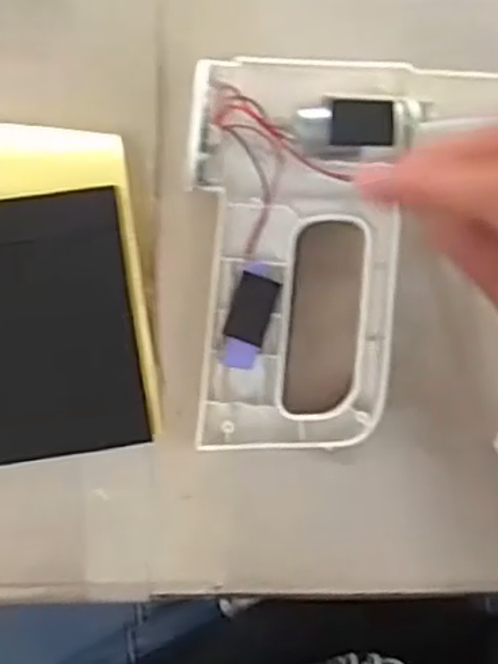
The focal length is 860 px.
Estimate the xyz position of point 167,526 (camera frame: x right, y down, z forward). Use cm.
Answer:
(-3.8, 9.1, 41.9)

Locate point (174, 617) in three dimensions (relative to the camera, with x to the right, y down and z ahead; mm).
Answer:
(-47, 178, 563)

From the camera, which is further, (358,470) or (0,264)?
(358,470)

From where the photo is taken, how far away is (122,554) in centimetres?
41.4

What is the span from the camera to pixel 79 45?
425 mm

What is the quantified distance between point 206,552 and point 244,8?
0.269 m

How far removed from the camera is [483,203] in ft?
0.845

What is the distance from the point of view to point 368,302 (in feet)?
1.335

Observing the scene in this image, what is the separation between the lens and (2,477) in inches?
16.26

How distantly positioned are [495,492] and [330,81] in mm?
220

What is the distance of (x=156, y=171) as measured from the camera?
0.423m

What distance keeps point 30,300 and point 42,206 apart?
0.142 ft

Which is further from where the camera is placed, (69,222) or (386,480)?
(386,480)

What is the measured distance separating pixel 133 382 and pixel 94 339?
0.090ft

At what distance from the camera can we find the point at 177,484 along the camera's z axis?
0.421 meters

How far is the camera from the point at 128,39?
425 mm

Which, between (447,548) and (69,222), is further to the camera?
(447,548)

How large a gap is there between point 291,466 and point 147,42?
22.4 cm

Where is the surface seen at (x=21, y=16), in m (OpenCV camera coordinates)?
(-0.115, -0.159, 0.423)

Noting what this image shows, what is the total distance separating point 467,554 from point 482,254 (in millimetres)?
206

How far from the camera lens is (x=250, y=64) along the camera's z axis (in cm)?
41.0
